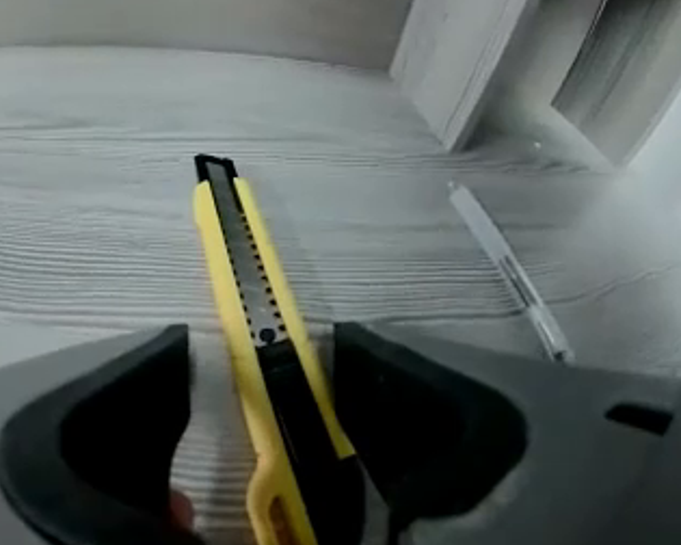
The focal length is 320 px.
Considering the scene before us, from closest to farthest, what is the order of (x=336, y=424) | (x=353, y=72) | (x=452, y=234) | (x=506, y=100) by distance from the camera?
(x=336, y=424), (x=452, y=234), (x=353, y=72), (x=506, y=100)

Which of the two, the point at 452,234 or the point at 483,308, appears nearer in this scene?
the point at 483,308

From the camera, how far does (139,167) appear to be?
145mm

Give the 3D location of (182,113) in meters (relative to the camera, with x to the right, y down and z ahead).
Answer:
(-0.102, -0.101, 0.177)

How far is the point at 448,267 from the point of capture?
0.174m

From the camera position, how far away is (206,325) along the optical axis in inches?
4.75

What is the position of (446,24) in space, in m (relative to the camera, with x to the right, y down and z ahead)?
(0.093, -0.183, 0.207)

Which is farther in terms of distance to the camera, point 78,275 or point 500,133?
point 500,133

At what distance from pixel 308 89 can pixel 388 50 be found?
0.366 ft

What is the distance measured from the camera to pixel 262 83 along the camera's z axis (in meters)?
0.222

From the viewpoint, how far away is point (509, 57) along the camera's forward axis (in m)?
0.177

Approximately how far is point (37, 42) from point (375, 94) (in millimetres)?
335

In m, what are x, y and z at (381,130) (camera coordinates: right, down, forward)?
(0.033, -0.102, 0.227)

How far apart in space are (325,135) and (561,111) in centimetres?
37.0

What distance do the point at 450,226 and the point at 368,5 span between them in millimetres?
216

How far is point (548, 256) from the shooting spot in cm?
20.4

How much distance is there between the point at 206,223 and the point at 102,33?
0.838 feet

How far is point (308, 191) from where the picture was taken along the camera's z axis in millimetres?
173

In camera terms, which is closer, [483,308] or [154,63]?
[483,308]

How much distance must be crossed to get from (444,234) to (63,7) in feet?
1.183

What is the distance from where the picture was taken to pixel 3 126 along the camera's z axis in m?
0.123

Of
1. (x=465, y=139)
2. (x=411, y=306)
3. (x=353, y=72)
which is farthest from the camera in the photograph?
(x=353, y=72)

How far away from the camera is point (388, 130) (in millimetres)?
229
